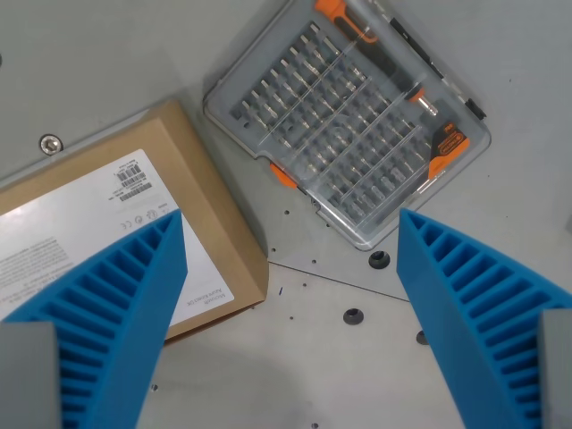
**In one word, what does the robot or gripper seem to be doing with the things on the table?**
grasping

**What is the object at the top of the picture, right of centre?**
a screwdriver bit set

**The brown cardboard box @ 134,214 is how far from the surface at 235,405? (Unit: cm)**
Best guess: 25 centimeters.

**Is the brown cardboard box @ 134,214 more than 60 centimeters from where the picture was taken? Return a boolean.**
false

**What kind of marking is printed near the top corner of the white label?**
a barcode

